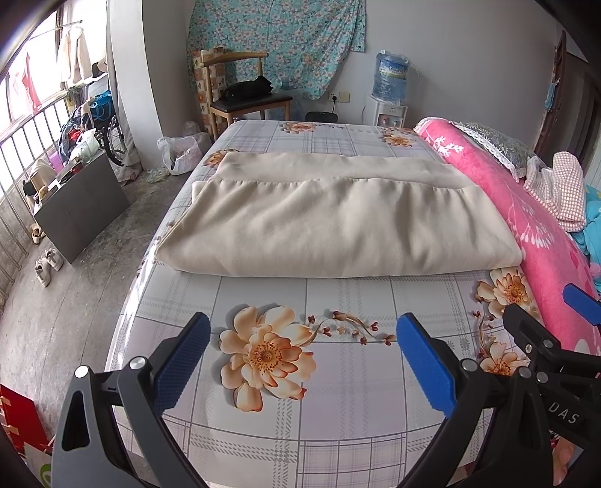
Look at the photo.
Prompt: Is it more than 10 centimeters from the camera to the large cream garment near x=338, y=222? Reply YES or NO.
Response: YES.

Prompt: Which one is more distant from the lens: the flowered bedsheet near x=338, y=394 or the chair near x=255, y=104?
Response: The chair.

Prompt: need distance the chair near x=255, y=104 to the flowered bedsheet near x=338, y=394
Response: About 127.6 centimeters.

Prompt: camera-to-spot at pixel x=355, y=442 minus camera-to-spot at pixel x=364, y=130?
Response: About -43.8 centimeters.

